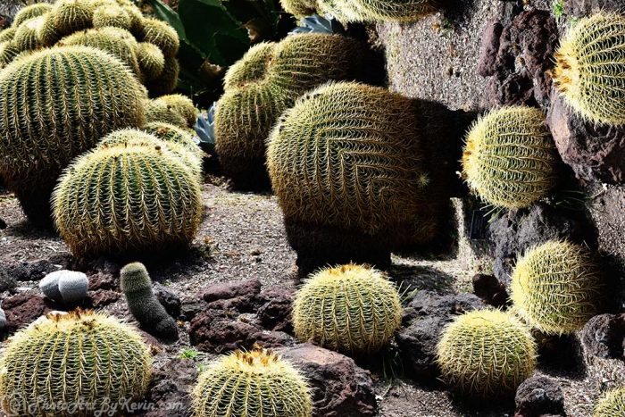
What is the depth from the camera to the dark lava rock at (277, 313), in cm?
482.4
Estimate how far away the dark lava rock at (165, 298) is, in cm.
491.8
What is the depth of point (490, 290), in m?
5.05
